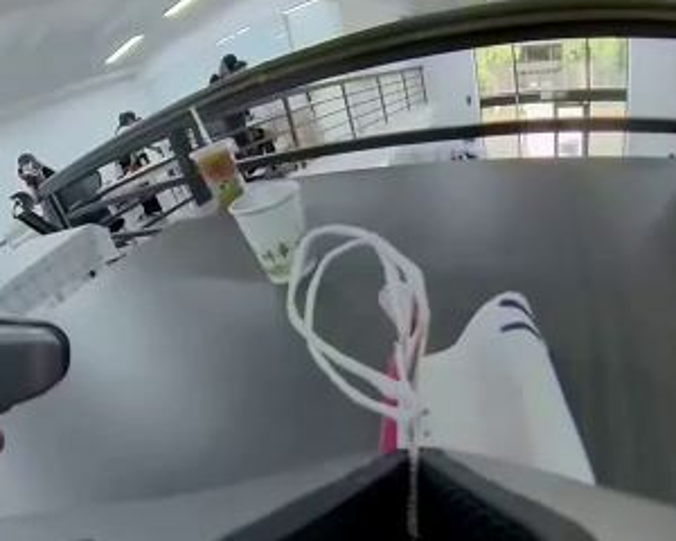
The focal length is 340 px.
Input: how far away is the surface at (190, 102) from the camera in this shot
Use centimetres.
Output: 95.7 centimetres.
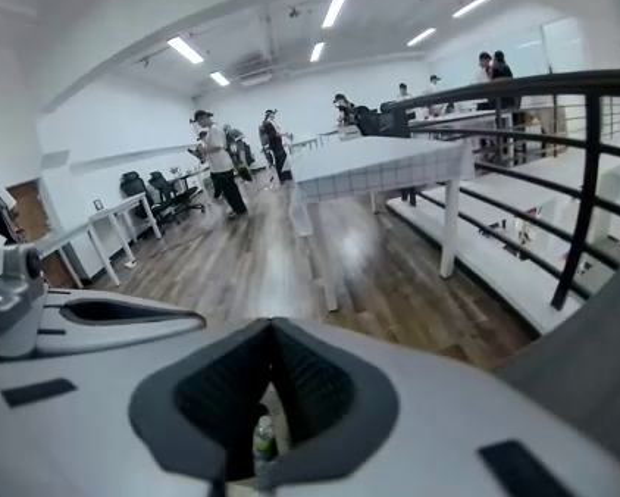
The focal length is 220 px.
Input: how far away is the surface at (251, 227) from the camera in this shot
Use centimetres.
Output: 257.4 centimetres.
